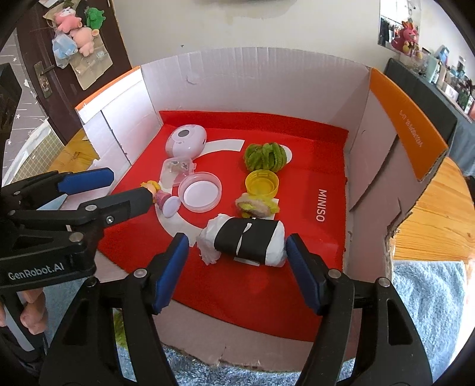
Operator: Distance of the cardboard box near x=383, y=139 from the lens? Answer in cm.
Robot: About 9.9 centimeters
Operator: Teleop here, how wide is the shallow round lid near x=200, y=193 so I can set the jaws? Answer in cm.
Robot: About 3.5 centimeters
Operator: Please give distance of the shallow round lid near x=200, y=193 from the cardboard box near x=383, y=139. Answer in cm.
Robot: About 16.5 centimeters
